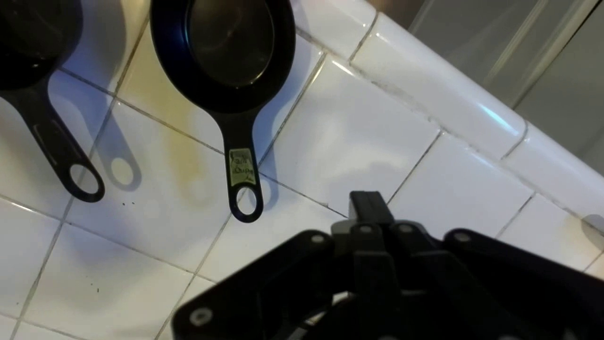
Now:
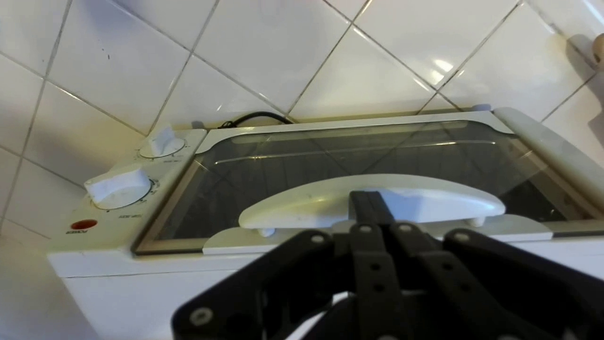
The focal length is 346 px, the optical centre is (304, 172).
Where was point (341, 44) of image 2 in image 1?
hidden
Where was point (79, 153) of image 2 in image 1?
out of view
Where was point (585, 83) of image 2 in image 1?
[602, 252]
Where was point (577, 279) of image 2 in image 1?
on the gripper
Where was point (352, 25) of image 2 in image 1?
hidden
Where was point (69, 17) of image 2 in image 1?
[51, 258]
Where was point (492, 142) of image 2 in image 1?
out of view
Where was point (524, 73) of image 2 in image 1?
[545, 251]
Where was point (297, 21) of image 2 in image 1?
hidden
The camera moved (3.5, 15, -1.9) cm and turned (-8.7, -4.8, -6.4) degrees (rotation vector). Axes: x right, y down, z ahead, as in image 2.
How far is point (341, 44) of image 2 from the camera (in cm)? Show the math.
In image 1: hidden, so can't triangulate
Depth ≈ 33.1 cm
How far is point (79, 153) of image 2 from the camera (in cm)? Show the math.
In image 1: out of view, so can't triangulate
Depth ≈ 40.5 cm
